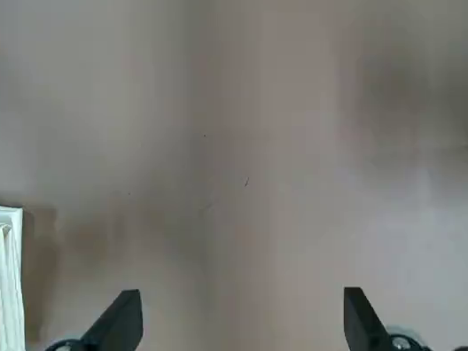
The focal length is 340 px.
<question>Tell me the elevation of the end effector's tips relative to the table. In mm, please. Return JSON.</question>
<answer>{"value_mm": 398}</answer>
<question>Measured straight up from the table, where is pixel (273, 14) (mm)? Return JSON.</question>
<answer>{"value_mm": 0}</answer>
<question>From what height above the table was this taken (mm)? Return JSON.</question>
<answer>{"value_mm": 548}</answer>
